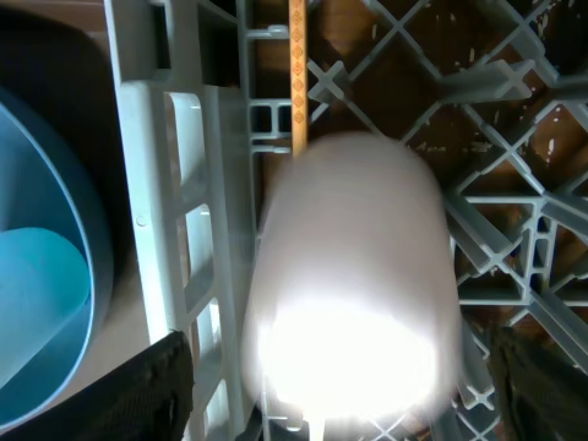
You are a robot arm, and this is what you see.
### what sideways move puts the gripper in line with the blue plate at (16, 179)? Round it. Write numbers in words.
Left by eighteen centimetres

### How far must the end effector move forward until its tips are level with the blue plate? Round it. Write numbers in words.
Fourteen centimetres

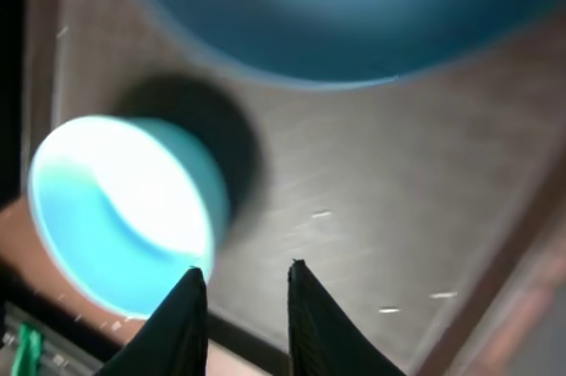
### what sideways move puts the gripper in line with the blue plate at (328, 11)? Round it. Write numbers in words.
Right by four centimetres

### How far must the end effector move forward until its tips are level with the blue plate at (328, 11)? Round it. Write numbers in words.
Twelve centimetres

